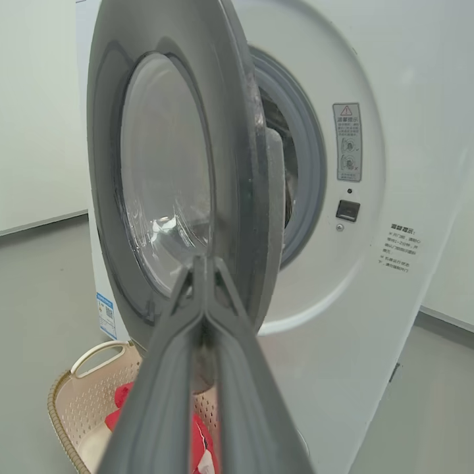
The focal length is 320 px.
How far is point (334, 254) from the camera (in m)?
0.378
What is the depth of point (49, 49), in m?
1.131
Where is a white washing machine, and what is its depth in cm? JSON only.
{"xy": [368, 76], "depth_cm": 28.7}
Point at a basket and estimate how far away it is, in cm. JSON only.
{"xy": [81, 403], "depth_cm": 55.1}
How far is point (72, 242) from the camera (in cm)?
134.9
